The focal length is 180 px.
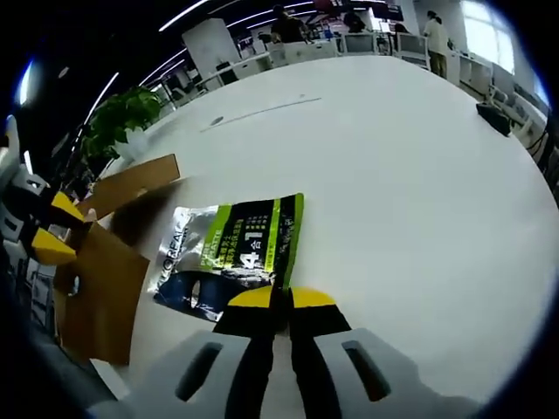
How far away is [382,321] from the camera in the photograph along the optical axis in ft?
0.29

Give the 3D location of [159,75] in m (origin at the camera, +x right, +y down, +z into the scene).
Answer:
(-3.834, -4.144, 3.742)

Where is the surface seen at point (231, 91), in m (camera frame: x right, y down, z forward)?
(-0.200, -0.465, 0.620)

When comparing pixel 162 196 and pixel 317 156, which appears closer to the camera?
pixel 317 156

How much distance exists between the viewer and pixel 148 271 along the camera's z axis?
174mm

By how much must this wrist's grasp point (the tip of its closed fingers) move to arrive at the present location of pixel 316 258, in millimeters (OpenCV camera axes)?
(16, -16, 5)

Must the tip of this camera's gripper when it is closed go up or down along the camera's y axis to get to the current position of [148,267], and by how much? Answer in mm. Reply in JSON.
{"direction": "down", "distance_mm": 21}

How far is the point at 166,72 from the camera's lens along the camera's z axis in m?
3.78

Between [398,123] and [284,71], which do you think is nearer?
[398,123]

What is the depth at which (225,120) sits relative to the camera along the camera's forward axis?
1.252 ft

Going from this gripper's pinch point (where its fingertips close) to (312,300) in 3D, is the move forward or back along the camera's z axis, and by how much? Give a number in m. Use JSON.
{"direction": "back", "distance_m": 0.044}

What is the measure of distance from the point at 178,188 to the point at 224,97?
49.6 cm

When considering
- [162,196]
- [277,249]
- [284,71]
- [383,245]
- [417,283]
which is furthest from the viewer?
[284,71]

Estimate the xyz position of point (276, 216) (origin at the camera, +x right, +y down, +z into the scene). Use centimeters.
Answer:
(-0.4, 0.9, 16.3)

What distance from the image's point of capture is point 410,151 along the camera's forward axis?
166 mm

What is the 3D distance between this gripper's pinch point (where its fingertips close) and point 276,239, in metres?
0.04

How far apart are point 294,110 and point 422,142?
222 mm

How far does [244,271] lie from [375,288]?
98 mm

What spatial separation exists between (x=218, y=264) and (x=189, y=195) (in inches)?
5.06

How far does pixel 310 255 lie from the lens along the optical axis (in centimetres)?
13.5

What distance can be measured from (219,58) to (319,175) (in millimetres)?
5714

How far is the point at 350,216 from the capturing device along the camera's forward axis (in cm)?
14.4

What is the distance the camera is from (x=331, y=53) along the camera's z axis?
191.6 cm

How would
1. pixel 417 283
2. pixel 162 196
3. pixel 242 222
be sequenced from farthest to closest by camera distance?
1. pixel 162 196
2. pixel 242 222
3. pixel 417 283

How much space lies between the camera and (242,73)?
7.788ft

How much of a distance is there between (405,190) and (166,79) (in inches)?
260.78

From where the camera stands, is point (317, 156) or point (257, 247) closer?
point (257, 247)
